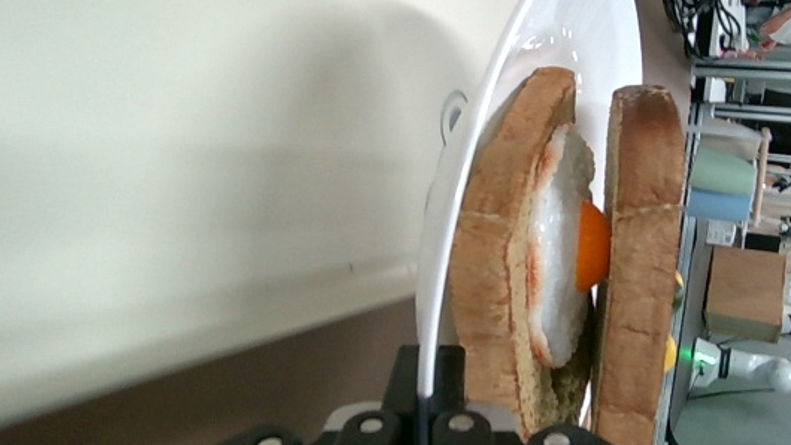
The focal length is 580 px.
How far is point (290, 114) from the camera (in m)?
0.22
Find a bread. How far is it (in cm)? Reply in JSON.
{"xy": [645, 135], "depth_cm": 18.1}
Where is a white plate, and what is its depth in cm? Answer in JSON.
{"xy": [572, 20], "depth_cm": 22.6}
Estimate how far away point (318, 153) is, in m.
0.24
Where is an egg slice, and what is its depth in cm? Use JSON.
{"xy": [558, 287], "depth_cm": 19.6}
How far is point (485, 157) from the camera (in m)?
0.18
